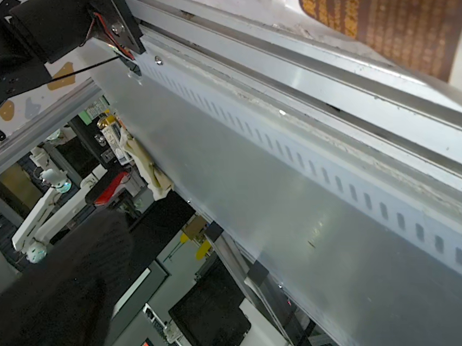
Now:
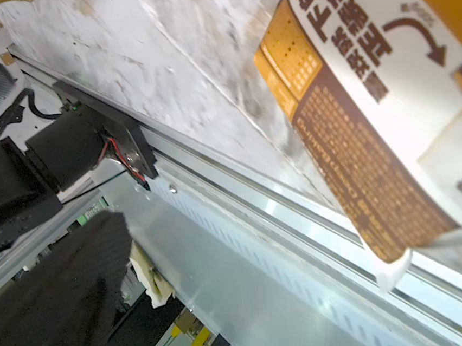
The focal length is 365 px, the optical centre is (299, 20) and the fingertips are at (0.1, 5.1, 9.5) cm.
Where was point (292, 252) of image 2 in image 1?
[278, 110]
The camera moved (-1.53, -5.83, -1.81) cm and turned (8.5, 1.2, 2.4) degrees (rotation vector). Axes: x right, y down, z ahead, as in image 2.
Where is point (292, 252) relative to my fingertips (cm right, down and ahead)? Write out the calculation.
Same point in image 1: (278, 110)
Lens distortion: small, but non-square pixels can throw off triangulation
Estimated depth ≈ 25.2 cm
Right of the camera ≈ -0.5 cm
Down from the camera ≈ 15.0 cm
From the fingertips = (right, down, depth) - fingertips = (-0.5, 15.0, 25.2) - (0.1, 5.1, 9.5) = (-0.6, 9.9, 15.7) cm
Between the fingers? no
